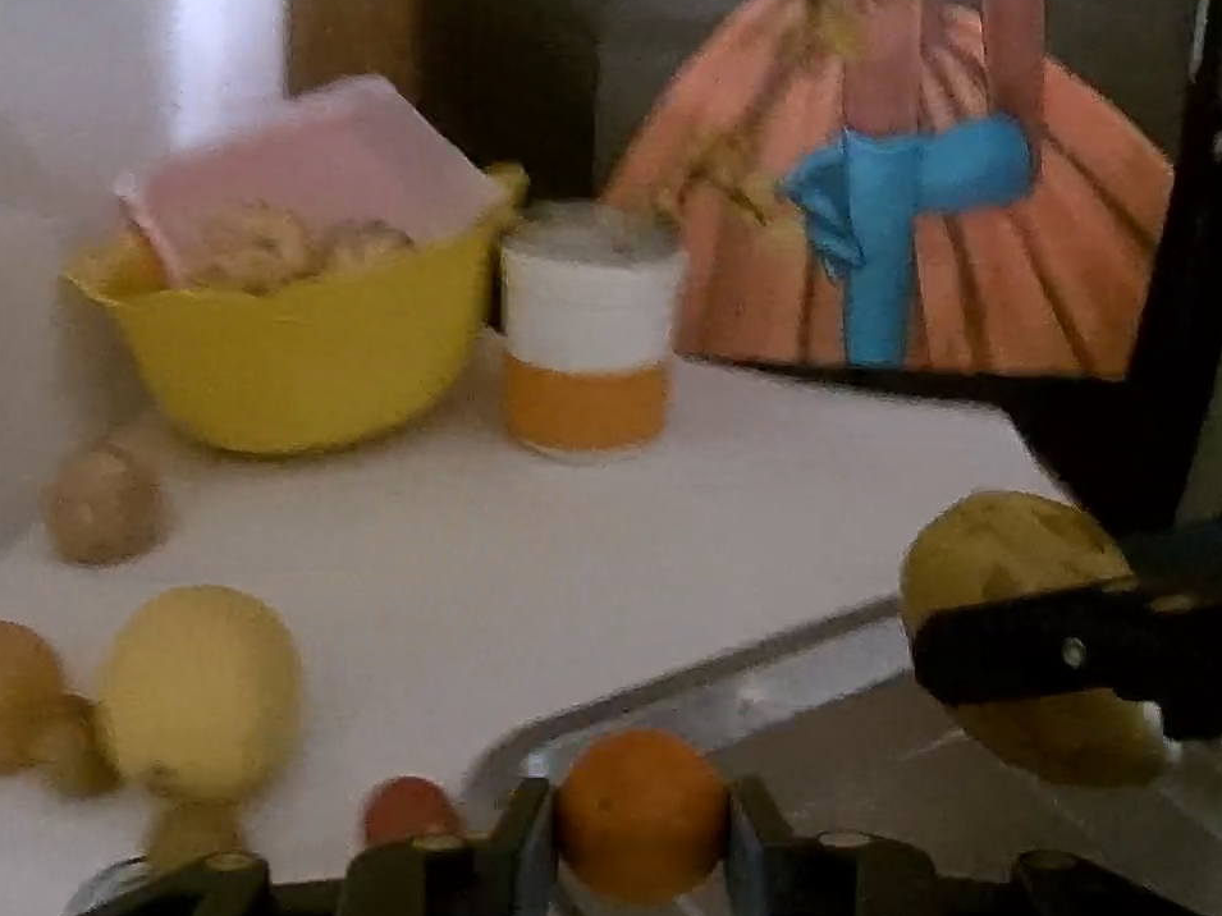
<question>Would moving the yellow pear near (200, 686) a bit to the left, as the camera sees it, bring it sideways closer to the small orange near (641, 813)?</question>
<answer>No</answer>
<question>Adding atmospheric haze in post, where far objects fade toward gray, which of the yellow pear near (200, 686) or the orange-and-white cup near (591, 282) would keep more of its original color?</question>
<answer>The yellow pear</answer>
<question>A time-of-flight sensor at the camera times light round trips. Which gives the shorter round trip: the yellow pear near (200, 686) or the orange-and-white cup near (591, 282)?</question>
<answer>The yellow pear</answer>
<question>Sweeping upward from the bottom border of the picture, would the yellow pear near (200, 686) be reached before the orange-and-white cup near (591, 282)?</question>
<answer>Yes</answer>
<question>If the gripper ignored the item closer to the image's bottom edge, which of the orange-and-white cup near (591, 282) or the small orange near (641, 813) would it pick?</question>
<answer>The orange-and-white cup</answer>
